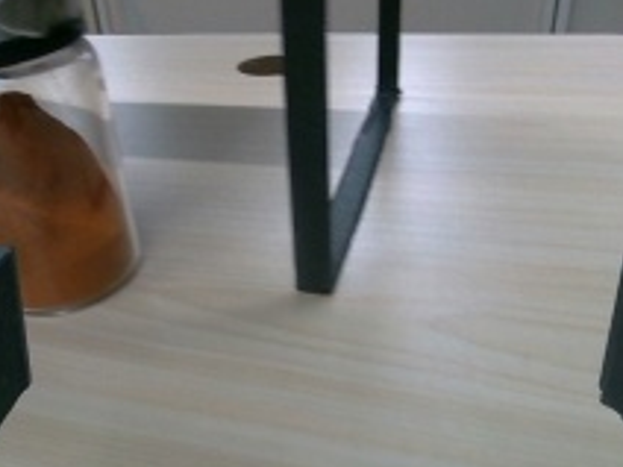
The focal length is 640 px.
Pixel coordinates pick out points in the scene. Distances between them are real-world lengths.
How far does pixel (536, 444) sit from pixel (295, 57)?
9.9cm

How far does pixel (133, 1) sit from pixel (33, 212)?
168.8cm

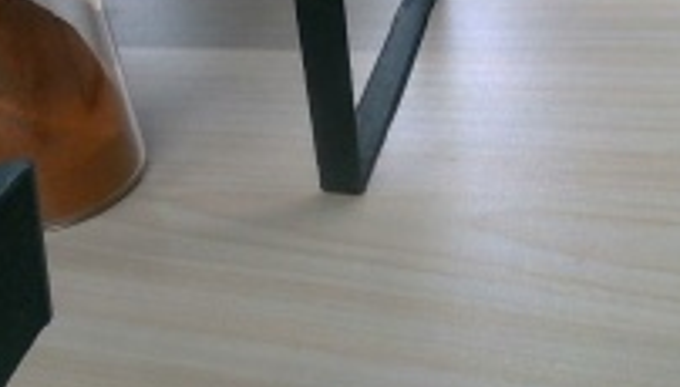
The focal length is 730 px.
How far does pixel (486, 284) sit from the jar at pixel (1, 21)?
12.2cm

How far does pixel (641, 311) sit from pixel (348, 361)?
6.2cm

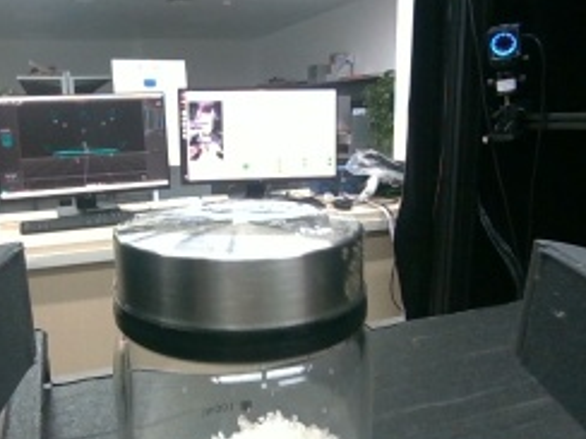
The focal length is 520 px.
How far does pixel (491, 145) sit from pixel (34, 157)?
142.2cm

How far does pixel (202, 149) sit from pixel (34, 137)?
61.5cm

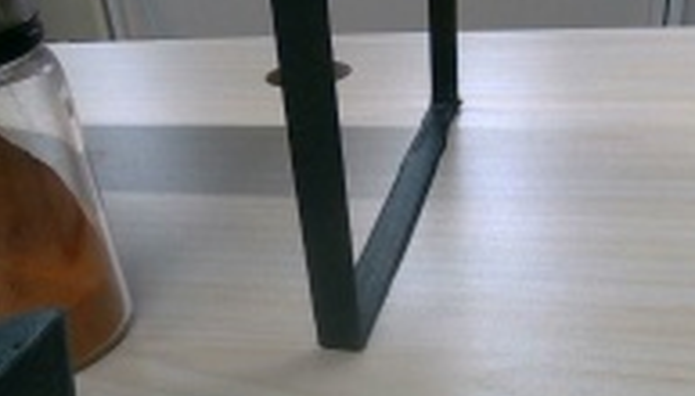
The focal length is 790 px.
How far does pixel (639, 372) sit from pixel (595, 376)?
1.0cm

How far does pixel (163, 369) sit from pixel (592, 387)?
10.2cm

